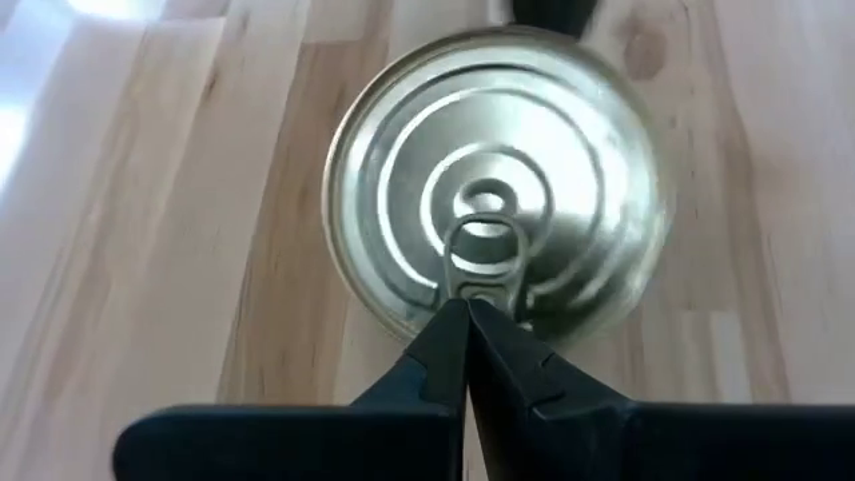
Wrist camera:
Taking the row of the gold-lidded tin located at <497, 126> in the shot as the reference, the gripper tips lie below it.
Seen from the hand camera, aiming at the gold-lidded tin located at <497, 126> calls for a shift up.
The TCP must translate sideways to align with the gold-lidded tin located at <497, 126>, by 0.007 metres to the right.
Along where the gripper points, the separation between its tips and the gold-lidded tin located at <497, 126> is 0.020 metres.
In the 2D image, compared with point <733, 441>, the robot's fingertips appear higher.
